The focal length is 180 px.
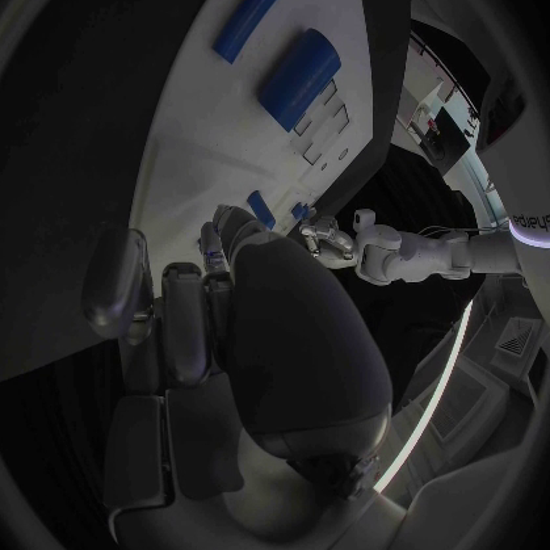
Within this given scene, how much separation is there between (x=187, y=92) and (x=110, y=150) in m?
0.054

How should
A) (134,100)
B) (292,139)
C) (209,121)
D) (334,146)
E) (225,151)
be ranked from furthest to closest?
(334,146)
(292,139)
(225,151)
(209,121)
(134,100)

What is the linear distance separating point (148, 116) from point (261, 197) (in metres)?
0.145

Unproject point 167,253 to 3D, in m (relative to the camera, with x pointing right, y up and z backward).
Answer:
(-0.108, 0.016, -0.157)

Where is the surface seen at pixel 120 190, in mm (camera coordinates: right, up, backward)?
(-109, 47, -89)

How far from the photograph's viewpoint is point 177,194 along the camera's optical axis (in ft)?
0.378

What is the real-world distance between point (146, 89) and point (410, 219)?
1.805 metres

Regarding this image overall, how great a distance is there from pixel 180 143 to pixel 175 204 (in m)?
0.040

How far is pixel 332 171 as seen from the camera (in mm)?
310

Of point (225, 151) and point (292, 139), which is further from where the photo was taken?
point (292, 139)

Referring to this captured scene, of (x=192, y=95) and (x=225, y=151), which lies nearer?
(x=192, y=95)

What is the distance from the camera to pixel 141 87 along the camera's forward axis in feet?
0.174

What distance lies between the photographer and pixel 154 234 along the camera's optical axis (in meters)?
0.124

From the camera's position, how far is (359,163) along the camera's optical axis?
0.397m

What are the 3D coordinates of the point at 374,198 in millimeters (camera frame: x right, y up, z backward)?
(835, 488, -1291)

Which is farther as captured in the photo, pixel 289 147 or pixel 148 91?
pixel 289 147

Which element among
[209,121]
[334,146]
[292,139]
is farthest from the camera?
[334,146]

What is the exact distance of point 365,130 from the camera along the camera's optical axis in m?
0.266

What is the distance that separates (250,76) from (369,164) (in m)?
0.540

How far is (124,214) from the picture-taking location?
10.4cm

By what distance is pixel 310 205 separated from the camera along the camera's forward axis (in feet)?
1.261

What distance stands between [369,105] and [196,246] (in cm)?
30.2

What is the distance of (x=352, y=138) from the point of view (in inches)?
9.94
